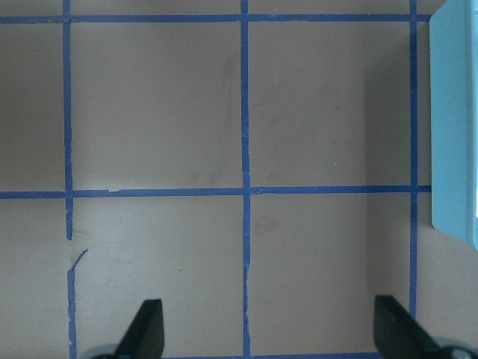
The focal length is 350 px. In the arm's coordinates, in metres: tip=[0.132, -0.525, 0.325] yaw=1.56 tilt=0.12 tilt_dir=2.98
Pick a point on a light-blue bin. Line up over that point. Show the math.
Light-blue bin: pixel (453, 59)
Going straight down, the gripper lands at: (246, 227)
Error right in the image ≈ 0.260 m
Error up in the image ≈ 0.212 m
Image right, in the arm's axes = (cos(yaw), sin(yaw)) = (cos(1.56), sin(1.56)) = (0.011, 1.000)
Image up, in the arm's axes = (-sin(yaw), cos(yaw)) = (-1.000, 0.011)
Move = error right * image right + error up * image up = 0.260 * (0.011, 1.000) + 0.212 * (-1.000, 0.011) = (-0.209, 0.262) m
Target = tip + move = (0.132, -0.525) + (-0.209, 0.262) = (-0.077, -0.263) m
Length of the move = sqrt((-0.209)^2 + 0.262^2) = 0.335 m
Lined up already (within 0.02 m)? 0.335 >= 0.02, so no
